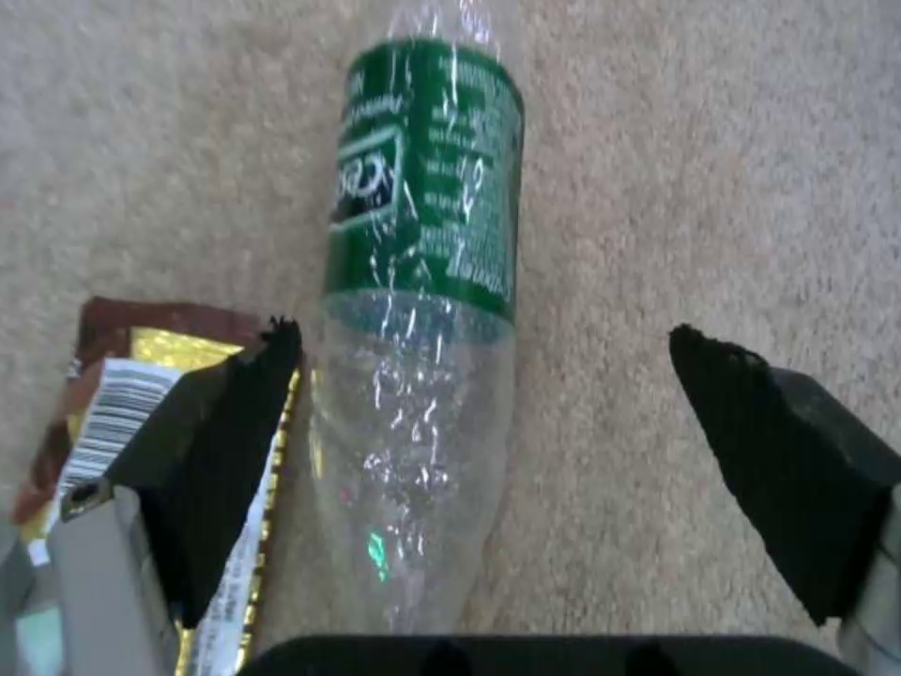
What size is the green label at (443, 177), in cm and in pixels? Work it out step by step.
Actual span ≈ 5.3 cm
Edge pixels: (338, 165), (519, 186)
Apparent span = sqrt((519 - 338)^2 + (186 - 165)^2) = 182 px
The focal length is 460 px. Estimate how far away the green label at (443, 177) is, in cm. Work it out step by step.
Distance from the camera = focal length * actual span / apparent span = 460 * 5.3 / 182 = 13.4 cm
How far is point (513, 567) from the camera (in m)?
0.167
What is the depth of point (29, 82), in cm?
16.5
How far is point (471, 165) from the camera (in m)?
0.125
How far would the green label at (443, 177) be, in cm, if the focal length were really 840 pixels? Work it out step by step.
Distance from the camera = focal length * actual span / apparent span = 840 * 5.3 / 182 = 24.5 cm
